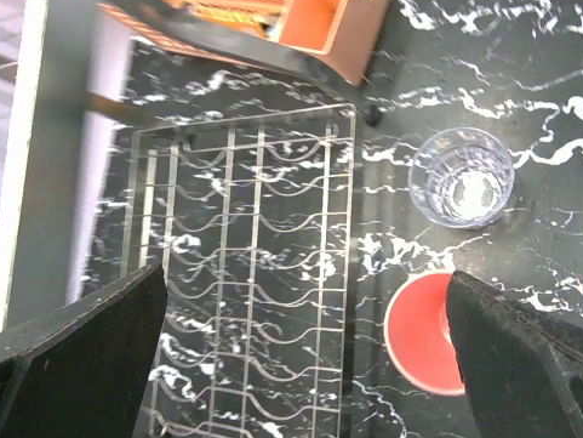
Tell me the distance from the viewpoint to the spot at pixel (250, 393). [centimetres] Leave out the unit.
54.7

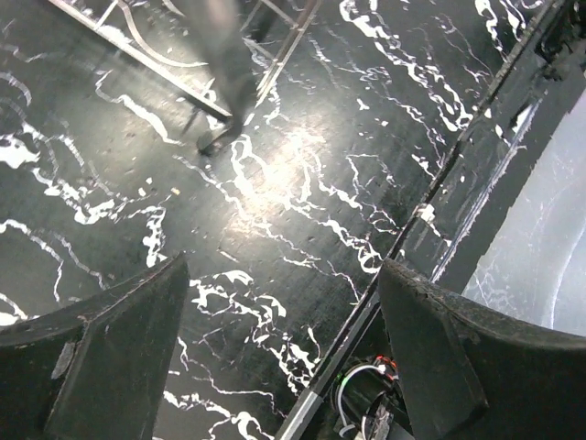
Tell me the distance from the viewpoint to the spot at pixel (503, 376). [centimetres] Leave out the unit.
6.4

